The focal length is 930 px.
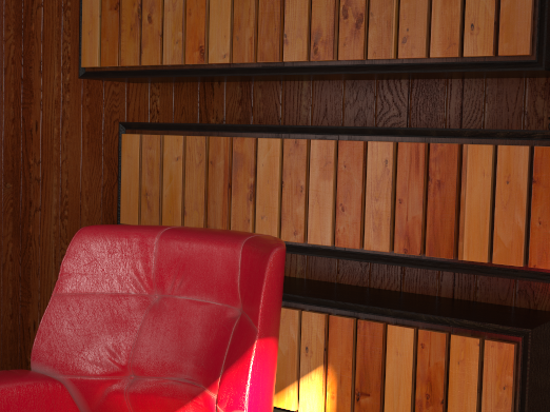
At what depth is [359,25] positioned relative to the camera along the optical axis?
8.75ft

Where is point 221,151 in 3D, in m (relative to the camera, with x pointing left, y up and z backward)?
(0.17, 0.17, -2.95)

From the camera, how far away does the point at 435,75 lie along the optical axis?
2.70m

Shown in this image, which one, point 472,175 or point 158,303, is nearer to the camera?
point 158,303

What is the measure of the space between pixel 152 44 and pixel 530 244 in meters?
1.40

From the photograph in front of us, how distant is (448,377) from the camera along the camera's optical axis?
2605 millimetres

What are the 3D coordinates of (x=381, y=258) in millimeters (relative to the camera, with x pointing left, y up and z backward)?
(-304, -150, -2694)

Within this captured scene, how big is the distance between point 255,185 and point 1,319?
1.71m

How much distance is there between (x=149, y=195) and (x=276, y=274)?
135 cm

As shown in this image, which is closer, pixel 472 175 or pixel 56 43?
pixel 472 175

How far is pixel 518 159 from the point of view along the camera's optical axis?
244cm

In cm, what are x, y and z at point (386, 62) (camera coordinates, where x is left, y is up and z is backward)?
(-31, 40, -266)

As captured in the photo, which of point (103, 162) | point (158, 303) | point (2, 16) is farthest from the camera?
point (2, 16)

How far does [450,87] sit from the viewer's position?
2868mm

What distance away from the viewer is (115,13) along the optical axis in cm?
317

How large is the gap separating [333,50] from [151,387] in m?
1.15

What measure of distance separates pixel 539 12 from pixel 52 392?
1522 millimetres

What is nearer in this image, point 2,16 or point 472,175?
point 472,175

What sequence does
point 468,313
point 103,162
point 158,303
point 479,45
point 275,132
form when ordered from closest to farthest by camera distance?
1. point 158,303
2. point 479,45
3. point 468,313
4. point 275,132
5. point 103,162

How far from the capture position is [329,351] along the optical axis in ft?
9.10

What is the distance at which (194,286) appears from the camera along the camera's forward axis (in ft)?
6.90

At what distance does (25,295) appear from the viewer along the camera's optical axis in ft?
13.0

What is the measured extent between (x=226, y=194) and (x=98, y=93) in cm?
98
